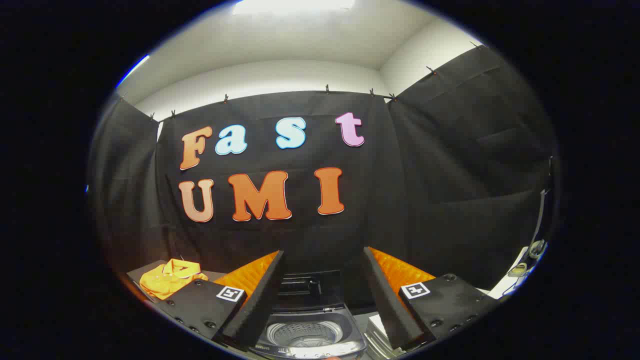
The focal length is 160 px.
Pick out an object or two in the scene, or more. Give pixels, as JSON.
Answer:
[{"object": "small square black-and-white marker tag", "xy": [230, 293]}, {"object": "washing machine", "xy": [310, 320]}]

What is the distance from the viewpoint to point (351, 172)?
3.331 ft

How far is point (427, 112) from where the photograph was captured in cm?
84.3

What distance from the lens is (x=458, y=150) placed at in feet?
2.265

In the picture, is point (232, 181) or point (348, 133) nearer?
point (232, 181)

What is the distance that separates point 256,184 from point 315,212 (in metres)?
0.401

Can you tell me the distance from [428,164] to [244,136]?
1.231 meters

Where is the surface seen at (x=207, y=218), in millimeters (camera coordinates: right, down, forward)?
(-756, 262, 813)

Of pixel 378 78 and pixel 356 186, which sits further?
pixel 378 78

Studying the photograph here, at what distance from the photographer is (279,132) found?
0.968m

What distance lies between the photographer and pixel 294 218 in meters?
0.924

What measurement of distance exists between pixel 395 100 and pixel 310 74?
919 mm

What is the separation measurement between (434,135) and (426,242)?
0.813 meters

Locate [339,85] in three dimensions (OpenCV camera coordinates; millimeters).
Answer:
(150, -1146, 1351)

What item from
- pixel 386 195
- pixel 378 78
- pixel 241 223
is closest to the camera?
pixel 241 223

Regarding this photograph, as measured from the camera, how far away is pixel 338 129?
3.414ft

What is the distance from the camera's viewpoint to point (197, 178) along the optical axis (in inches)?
32.43

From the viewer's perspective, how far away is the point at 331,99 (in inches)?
42.21
